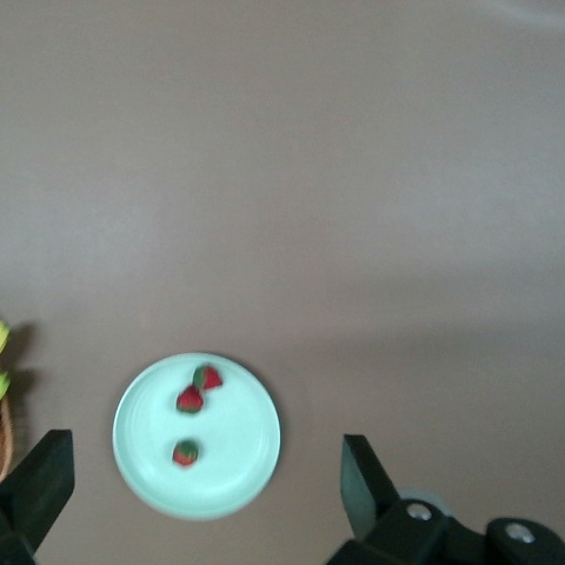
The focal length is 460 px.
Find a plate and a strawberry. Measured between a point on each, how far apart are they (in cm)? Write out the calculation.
Plate: at (234, 430), depth ≈ 55.6 cm
Strawberry: at (205, 379), depth ≈ 53.1 cm
Offset in the image plane ≈ 7.5 cm
Depth offset = 55.6 - 53.1 = 2.5 cm
Distance = √(offset in the image plane² + depth offset²) = √(7.5² + 2.5²) = 7.9 cm
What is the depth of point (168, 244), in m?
0.548
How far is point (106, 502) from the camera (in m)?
0.575
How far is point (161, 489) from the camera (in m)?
0.562
